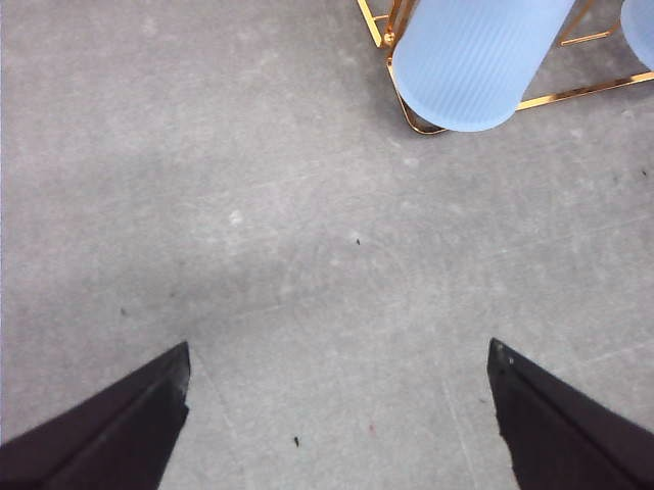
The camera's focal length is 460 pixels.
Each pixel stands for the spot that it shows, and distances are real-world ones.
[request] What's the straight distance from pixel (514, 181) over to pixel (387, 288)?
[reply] roughly 0.121m
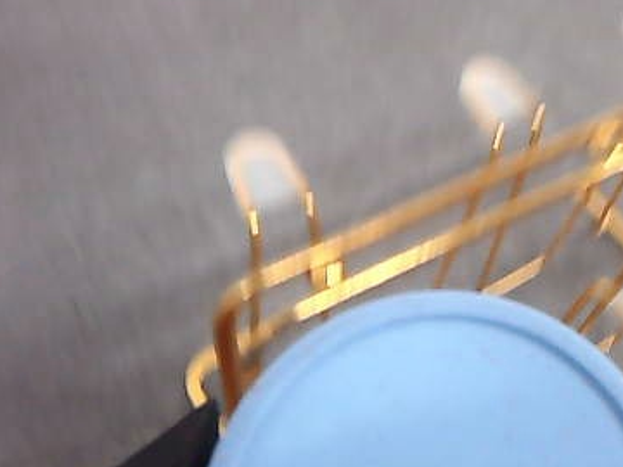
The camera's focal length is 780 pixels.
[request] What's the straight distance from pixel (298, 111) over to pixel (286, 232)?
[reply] roughly 0.080m
